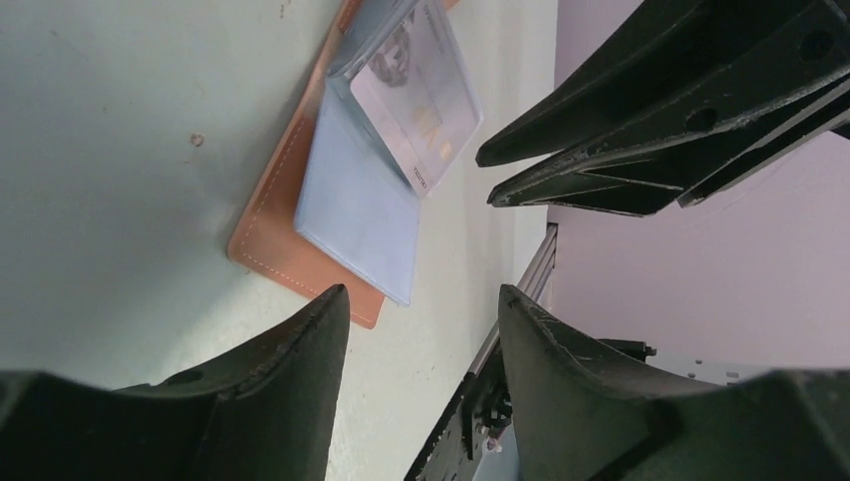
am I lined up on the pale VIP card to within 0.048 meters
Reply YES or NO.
YES
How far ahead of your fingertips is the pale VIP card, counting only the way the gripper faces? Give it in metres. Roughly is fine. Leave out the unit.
0.09
